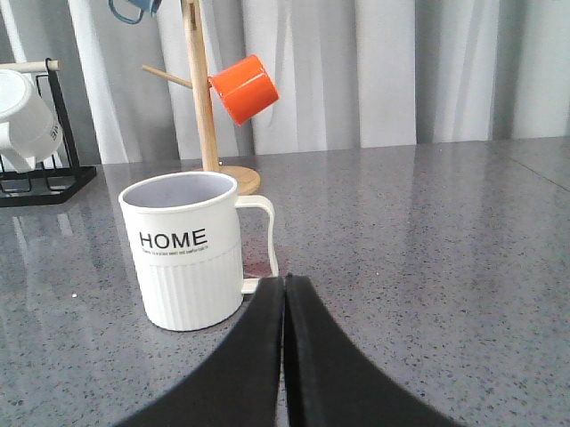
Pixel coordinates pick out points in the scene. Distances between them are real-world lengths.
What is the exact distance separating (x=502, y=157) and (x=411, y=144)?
0.496ft

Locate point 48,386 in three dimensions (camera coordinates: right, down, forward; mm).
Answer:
(-146, 115, 277)

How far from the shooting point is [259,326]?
3.39 inches

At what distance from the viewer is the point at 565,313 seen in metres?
0.316

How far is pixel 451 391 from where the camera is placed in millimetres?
254

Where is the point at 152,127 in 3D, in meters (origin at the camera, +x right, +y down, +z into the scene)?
(-0.231, -0.135, 0.785)

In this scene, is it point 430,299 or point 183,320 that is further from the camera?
point 430,299

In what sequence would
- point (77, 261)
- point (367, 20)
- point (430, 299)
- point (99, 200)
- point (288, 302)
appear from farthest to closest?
point (367, 20) > point (99, 200) > point (77, 261) > point (430, 299) > point (288, 302)

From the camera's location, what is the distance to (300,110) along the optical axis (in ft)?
2.445

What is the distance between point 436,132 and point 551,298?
487 millimetres

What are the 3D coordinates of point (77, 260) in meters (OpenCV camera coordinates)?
(-0.203, 0.057, 0.438)

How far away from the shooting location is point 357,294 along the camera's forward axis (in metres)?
0.350

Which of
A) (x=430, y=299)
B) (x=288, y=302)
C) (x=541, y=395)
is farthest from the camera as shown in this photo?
(x=430, y=299)

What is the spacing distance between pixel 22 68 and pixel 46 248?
28.4 cm

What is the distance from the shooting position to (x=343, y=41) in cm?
71.4

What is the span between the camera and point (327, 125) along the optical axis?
0.760 meters

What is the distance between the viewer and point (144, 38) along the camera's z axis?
717 mm

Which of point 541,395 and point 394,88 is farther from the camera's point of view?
point 394,88

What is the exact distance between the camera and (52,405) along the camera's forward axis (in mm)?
262

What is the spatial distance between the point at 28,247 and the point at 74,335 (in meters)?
0.194

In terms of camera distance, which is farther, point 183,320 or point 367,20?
point 367,20

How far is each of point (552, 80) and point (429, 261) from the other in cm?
52.4

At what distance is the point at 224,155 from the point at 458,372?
60.6 centimetres
